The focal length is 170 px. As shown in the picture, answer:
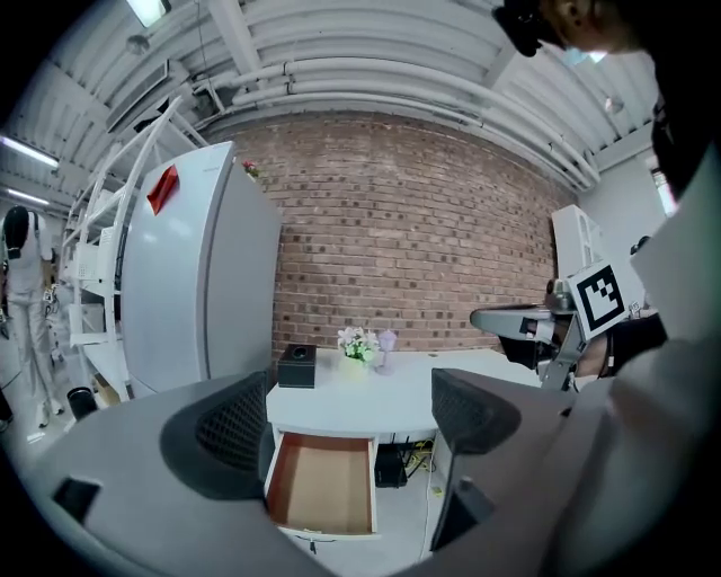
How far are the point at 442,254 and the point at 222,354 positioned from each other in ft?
3.971

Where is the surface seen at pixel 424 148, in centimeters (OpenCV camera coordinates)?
(49.1, -105.3, 103.2)

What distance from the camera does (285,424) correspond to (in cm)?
35.0

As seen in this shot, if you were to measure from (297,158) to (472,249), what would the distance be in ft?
4.482

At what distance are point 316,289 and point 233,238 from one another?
53.5 cm

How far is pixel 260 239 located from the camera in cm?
70.3

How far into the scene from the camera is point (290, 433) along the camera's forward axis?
0.423 m

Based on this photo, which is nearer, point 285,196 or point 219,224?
point 219,224

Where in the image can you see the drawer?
(328, 486)

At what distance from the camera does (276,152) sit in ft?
3.249

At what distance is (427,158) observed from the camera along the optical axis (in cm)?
102.9

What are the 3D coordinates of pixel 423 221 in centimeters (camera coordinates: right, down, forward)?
(40.8, -42.1, 101.1)

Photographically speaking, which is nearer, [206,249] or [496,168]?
[206,249]

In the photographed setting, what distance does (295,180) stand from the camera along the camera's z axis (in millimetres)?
989

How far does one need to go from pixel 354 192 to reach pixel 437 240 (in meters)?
0.614

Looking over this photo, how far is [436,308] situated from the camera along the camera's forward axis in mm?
999

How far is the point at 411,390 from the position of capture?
21.56 inches
